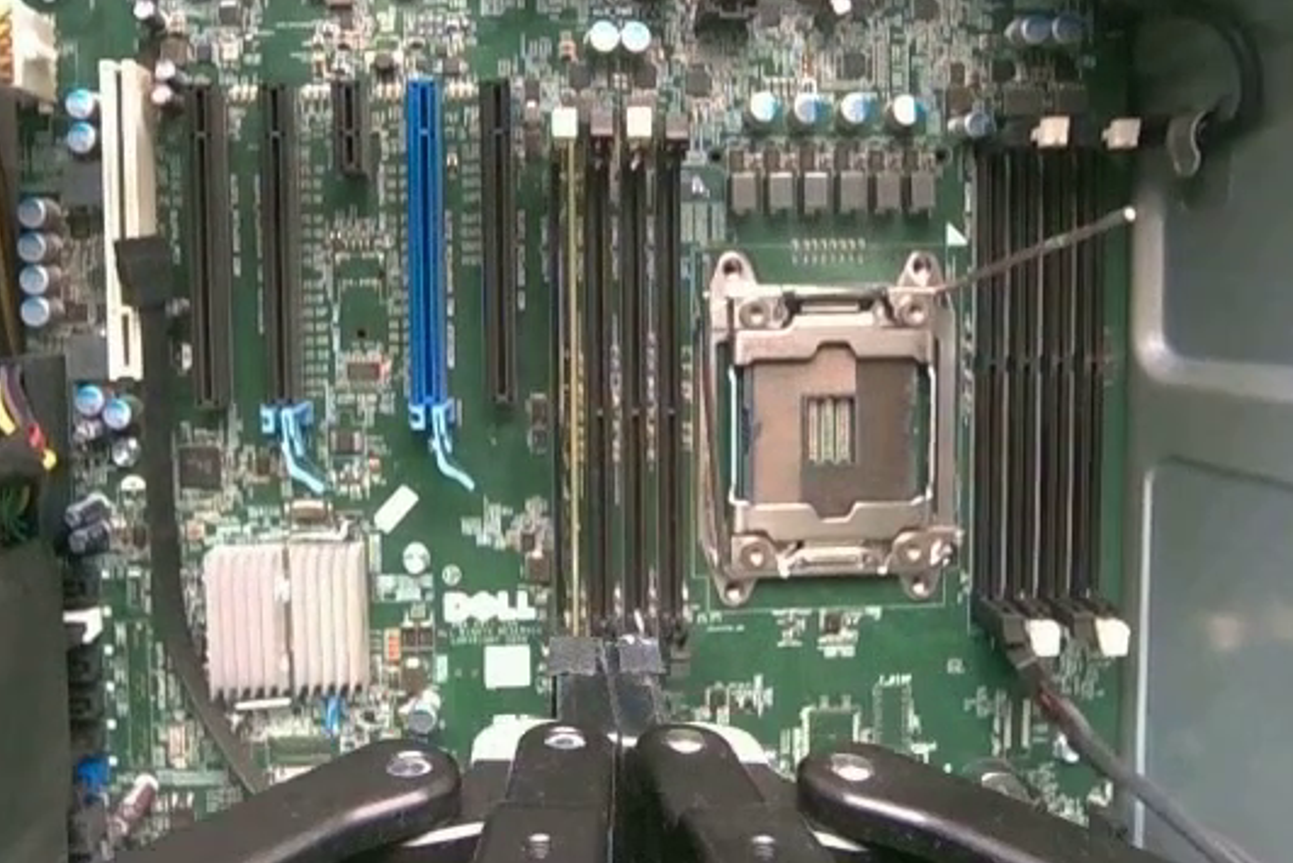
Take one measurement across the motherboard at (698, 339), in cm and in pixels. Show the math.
True span ~ 31.8 cm
Edges: (40, 350), (1124, 333)
Span in pixels = sqrt((1124 - 40)**2 + (350 - 333)**2) = 1084 px
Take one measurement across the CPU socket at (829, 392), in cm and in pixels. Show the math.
True span ~ 8.4 cm
Edges: (829, 288), (829, 574)
Span in pixels = 574 - 288 = 286 px
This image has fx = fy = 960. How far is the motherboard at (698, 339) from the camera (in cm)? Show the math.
Depth = focal length * true span / span in pixels = 960 * 31.8 / 1084 = 28.2 cm
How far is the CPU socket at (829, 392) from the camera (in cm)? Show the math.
Depth = focal length * true span / span in pixels = 960 * 8.4 / 286 = 28.2 cm
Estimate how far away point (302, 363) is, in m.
0.275
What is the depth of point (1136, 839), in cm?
28.4
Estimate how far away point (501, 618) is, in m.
0.281
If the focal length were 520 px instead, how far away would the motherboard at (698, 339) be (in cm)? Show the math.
Depth = focal length * true span / span in pixels = 520 * 31.8 / 1084 = 15.3 cm
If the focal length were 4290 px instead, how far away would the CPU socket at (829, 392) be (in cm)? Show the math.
Depth = focal length * true span / span in pixels = 4290 * 8.4 / 286 = 126.0 cm
